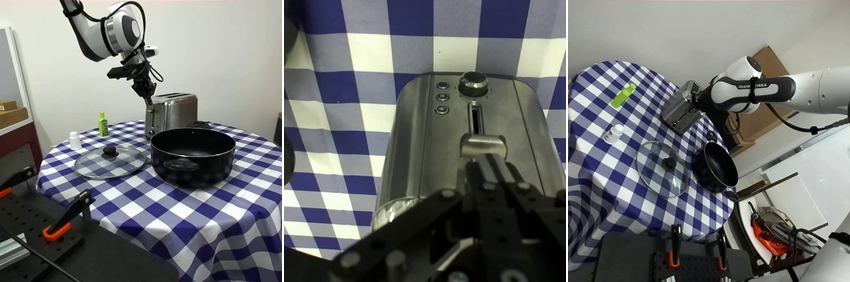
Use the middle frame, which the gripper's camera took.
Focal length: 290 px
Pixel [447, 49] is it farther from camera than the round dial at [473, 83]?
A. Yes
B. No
A.

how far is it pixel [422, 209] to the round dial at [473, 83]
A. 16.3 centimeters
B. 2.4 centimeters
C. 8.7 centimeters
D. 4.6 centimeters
A.

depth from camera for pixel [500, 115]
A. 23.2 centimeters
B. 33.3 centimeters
A.

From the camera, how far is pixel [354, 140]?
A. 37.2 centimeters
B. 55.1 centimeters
A.

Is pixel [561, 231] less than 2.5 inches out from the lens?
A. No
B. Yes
A.

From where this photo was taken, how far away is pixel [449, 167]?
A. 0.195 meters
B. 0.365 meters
A.

